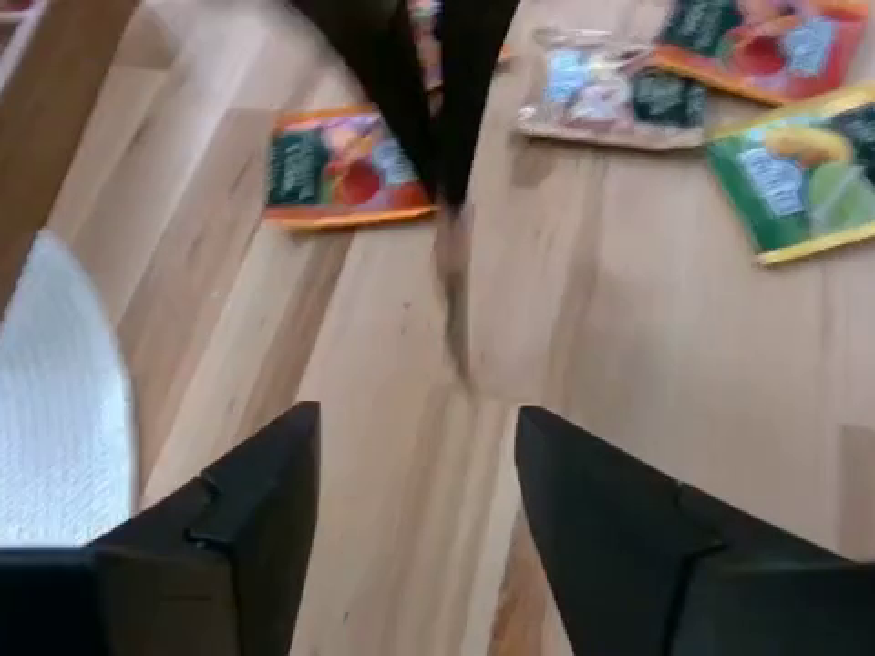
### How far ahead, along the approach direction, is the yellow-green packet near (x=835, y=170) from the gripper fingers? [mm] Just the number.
133

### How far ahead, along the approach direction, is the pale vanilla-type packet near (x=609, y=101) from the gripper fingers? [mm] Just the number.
174

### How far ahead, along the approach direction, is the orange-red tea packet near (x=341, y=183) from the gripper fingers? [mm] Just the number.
167

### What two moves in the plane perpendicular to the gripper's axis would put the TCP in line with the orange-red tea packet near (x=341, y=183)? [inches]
1.0 left, 1.1 up

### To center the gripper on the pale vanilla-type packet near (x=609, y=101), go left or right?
right

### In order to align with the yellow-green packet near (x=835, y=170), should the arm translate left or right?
right

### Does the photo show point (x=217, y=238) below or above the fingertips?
above

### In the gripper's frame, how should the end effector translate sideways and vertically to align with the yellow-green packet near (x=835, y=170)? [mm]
163 right, 38 up

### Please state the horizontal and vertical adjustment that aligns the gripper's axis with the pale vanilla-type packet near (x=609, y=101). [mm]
89 right, 63 up

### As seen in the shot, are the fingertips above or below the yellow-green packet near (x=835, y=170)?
below

